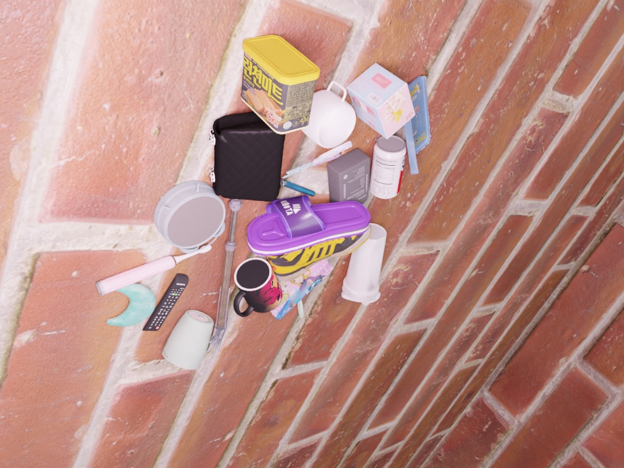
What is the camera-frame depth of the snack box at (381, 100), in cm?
114.8
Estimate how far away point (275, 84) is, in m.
0.906
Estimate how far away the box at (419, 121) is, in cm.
130.4
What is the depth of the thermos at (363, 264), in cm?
150.7
